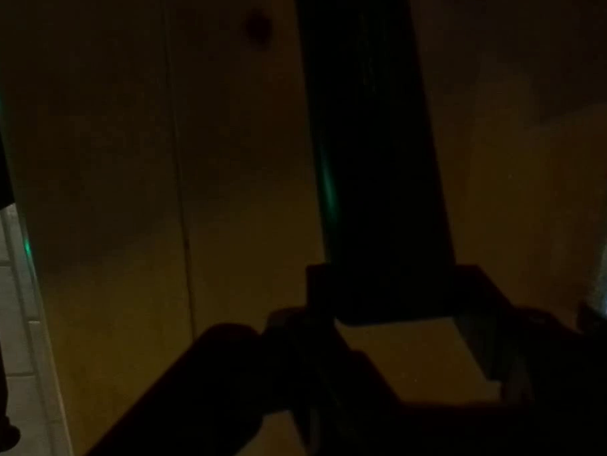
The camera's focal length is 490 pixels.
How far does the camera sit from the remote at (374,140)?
about 15.9 cm
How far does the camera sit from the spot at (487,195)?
about 26.6 cm
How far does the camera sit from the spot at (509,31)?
about 23.7 cm
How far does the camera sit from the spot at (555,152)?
about 26.0 cm
